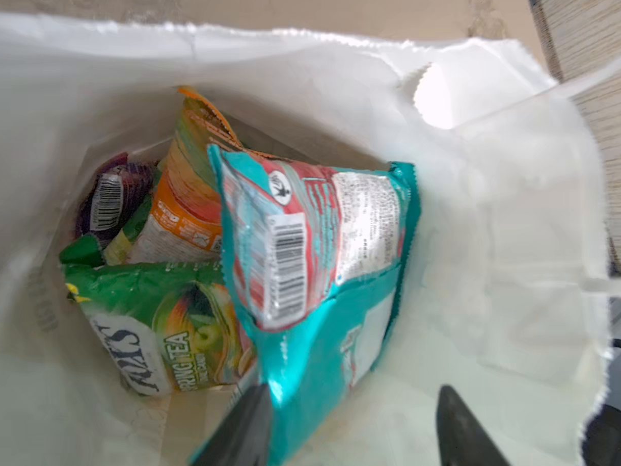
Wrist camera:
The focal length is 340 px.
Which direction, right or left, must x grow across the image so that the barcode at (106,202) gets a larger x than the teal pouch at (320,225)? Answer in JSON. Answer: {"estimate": "left"}
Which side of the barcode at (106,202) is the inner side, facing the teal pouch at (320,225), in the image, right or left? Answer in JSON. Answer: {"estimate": "right"}
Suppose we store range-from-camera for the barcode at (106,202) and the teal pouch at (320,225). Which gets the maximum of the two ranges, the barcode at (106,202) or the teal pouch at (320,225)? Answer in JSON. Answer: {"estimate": "the barcode"}
